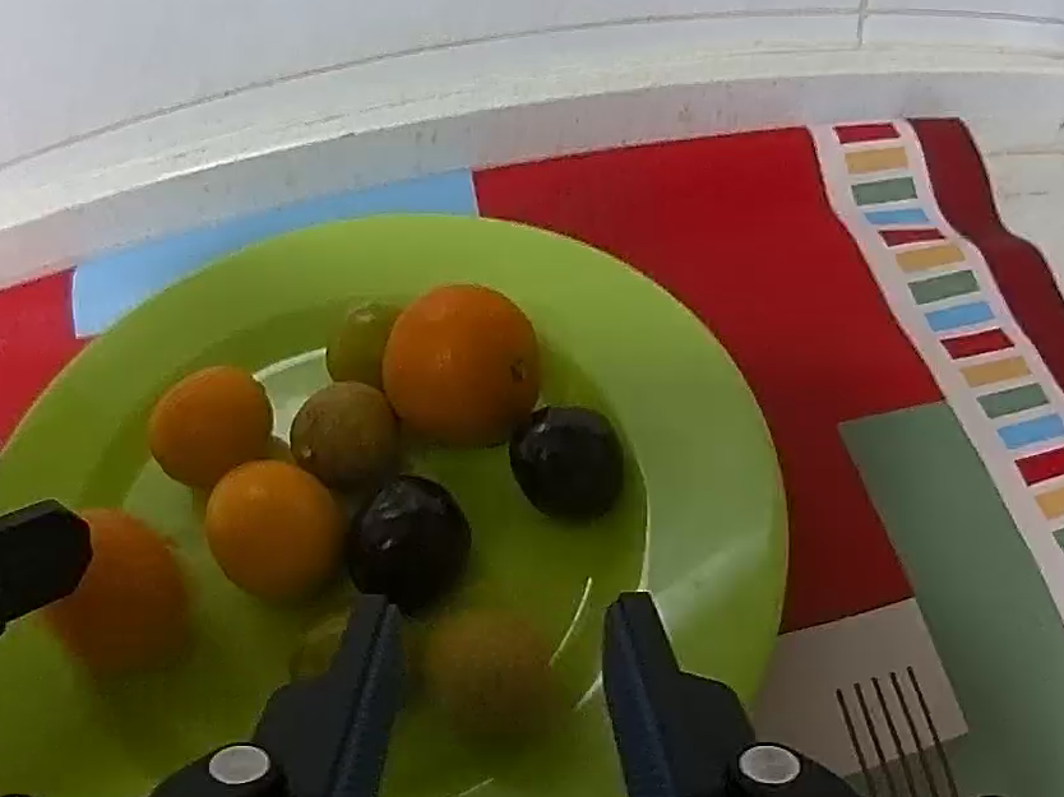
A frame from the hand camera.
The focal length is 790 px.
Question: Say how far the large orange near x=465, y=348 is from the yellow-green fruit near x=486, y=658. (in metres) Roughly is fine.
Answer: I'd say 0.07 metres.

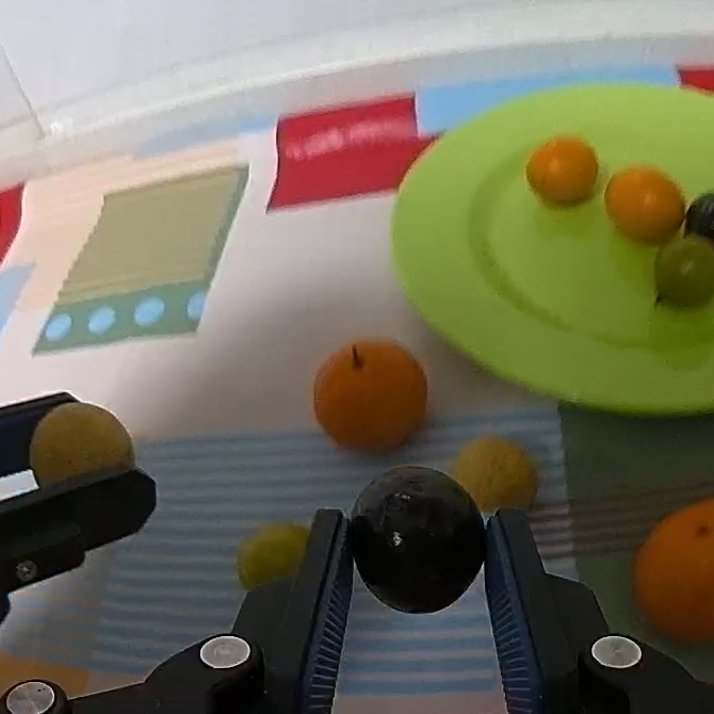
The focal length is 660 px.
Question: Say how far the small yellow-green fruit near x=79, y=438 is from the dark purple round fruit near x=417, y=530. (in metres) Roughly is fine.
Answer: I'd say 0.08 metres.

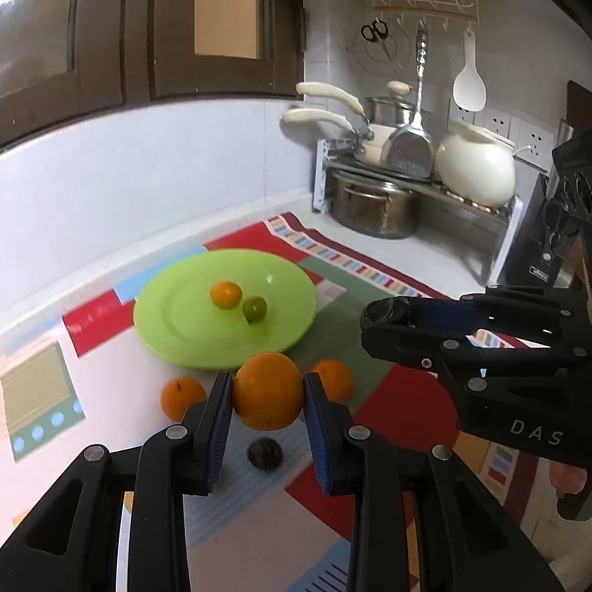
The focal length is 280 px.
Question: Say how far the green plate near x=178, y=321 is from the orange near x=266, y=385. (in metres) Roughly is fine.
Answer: I'd say 0.23 metres.

